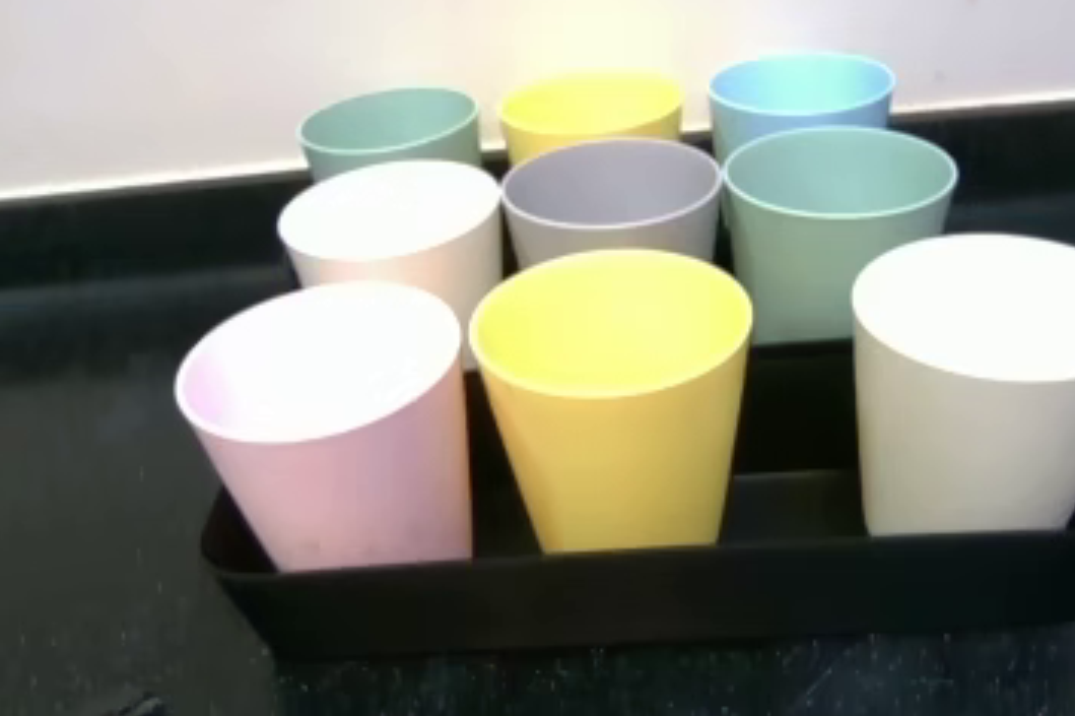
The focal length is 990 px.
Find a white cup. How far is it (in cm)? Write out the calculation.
Location: (1009, 327)
Opposite edges: (1005, 237), (1015, 529)
Size in pixels = sqrt((1015 - 1005)^2 + (529 - 237)^2) = 292 px
True size ≈ 8.2 cm
Distance = focal length * true size / size in pixels = 990 * 8.2 / 292 = 27.8 cm
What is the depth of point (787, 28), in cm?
43.8
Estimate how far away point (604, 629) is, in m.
0.28
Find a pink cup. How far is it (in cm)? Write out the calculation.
Location: (318, 388)
Opposite edges: (313, 291), (332, 564)
Size in pixels = sqrt((332 - 313)^2 + (564 - 291)^2) = 274 px
True size ≈ 7.8 cm
Distance = focal length * true size / size in pixels = 990 * 7.8 / 274 = 28.2 cm
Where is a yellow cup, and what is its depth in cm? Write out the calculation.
Location: (607, 330)
Opposite edges: (610, 251), (610, 546)
Size in pixels = 546 - 251 = 295 px
True size ≈ 8.7 cm
Distance = focal length * true size / size in pixels = 990 * 8.7 / 295 = 29.2 cm
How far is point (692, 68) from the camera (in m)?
0.45
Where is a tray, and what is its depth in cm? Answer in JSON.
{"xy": [799, 580], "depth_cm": 26.8}
